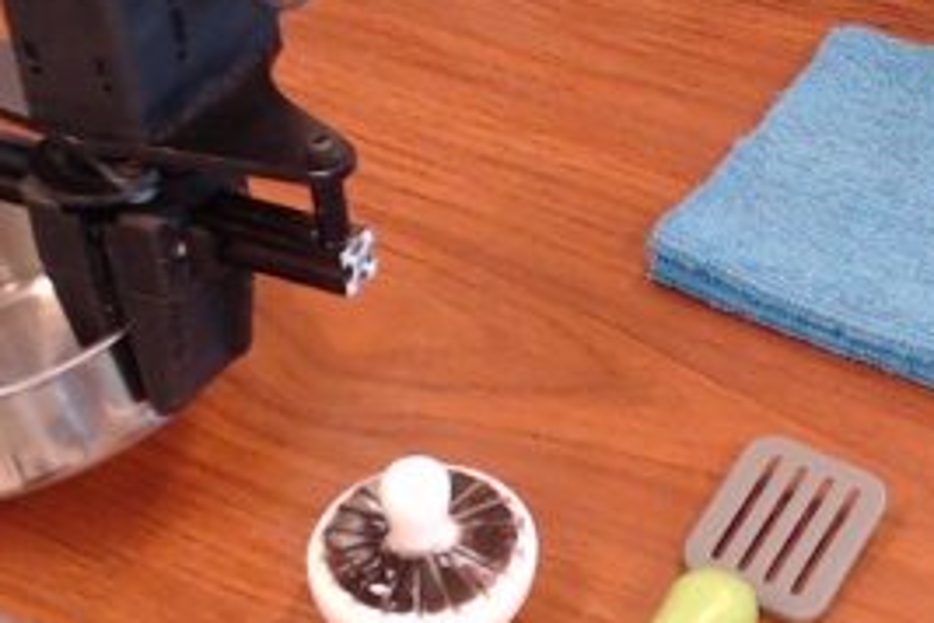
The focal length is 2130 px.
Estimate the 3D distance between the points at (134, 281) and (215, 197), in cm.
2.3
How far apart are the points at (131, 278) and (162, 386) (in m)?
0.027
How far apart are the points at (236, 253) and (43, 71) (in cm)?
4.8
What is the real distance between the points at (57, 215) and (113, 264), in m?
0.018
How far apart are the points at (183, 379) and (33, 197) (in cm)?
4.5
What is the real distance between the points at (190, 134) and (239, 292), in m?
0.050
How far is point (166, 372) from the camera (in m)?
0.422
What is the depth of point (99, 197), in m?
0.413
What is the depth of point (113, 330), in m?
0.428
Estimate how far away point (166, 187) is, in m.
0.402
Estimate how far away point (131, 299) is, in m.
0.412
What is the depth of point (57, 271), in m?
0.418
